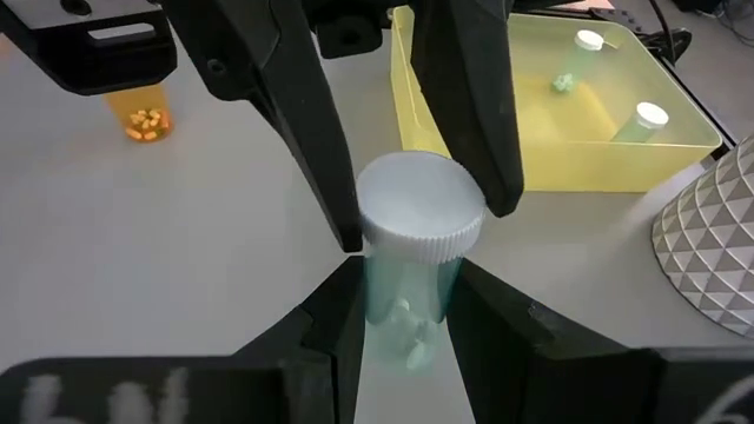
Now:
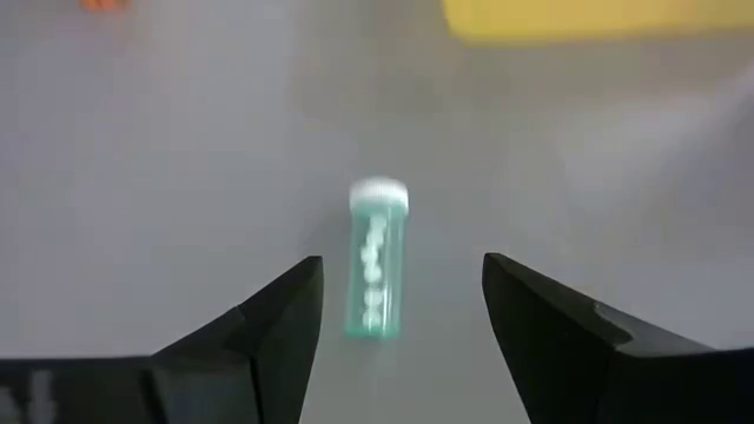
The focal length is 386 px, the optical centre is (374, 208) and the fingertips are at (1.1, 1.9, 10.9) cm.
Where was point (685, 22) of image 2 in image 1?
[572, 189]
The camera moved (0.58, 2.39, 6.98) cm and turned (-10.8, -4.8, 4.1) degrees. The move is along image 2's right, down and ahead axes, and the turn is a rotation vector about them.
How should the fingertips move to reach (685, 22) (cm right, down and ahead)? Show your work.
Same point in image 1: (572, 189)
Lens distortion: small
Without the rotation = (572, 189) rotated by (10.8, 4.8, -4.1) degrees = (617, 95)
Disparity in y = 95 - 22 = 73 px
Pixels from centre = 95 - 208 = -113 px
Depth = (focal length * move down - pixels from centre * move ahead) / disparity = (386 * 2.39 - (-113) * 6.98) / 73 = (922.54 - (-788.74)) / 73 = 1711.28 / 73 = 23.4 cm
Right of the camera ≈ 19.1 cm
Down from the camera ≈ -11.4 cm
Offset = (right, down, depth) - fingertips = (19.1, -11.4, 23.4) - (1.1, 1.9, 10.9) = (18.0, -13.3, 12.5) cm
Would closing now pinch that exact spot? no
